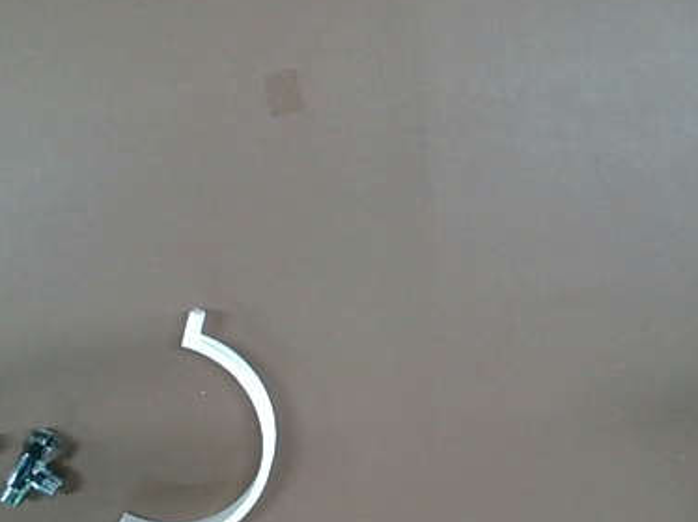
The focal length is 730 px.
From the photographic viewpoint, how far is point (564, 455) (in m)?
0.537

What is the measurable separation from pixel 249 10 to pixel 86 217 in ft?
0.617

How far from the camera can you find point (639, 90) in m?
0.520

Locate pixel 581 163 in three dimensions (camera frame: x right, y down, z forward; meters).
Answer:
(0.165, -0.069, 0.523)

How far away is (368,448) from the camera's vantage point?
535 millimetres

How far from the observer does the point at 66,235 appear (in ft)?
1.717

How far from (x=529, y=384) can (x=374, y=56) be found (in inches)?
10.33

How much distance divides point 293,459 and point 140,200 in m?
0.222

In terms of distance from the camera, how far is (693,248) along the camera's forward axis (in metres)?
0.527

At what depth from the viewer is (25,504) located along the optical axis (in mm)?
536

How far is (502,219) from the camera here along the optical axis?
1.722 ft

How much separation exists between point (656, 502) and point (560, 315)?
16.2 cm

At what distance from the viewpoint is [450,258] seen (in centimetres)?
52.6

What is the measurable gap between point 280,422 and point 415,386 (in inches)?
4.06

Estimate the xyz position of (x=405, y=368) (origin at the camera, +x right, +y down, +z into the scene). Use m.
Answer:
(0.042, 0.079, 0.531)

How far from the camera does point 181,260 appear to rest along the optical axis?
20.66 inches

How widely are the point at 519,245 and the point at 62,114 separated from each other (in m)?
0.342

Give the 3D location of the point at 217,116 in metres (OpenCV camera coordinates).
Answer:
(-0.094, -0.103, 0.519)
